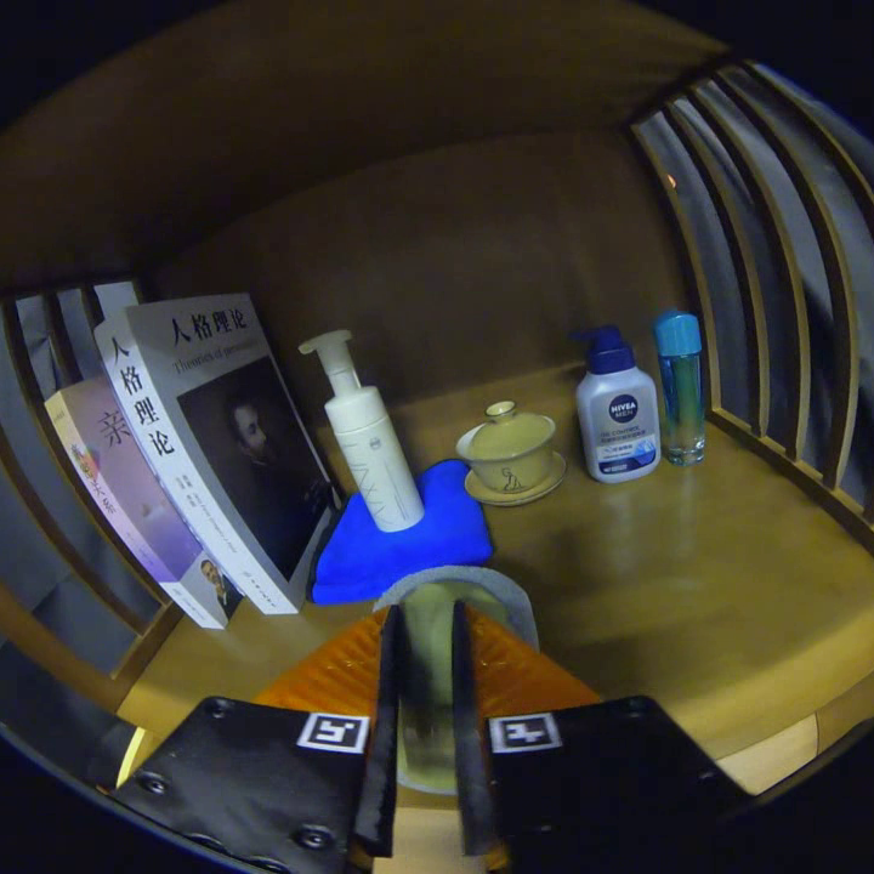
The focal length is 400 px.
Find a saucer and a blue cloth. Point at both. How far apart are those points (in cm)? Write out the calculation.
Saucer: pixel (498, 499), depth ≈ 30.3 cm
Blue cloth: pixel (368, 560), depth ≈ 26.3 cm
Offset across the image ≈ 10.4 cm
Depth offset = 30.3 - 26.3 = 4.0 cm
Distance = sqrt(offset across the image^2 + depth offset^2) = sqrt(10.4^2 + 4.0^2) = 11.1 cm
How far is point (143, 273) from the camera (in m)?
0.302
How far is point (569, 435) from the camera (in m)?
0.365
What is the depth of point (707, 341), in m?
0.290
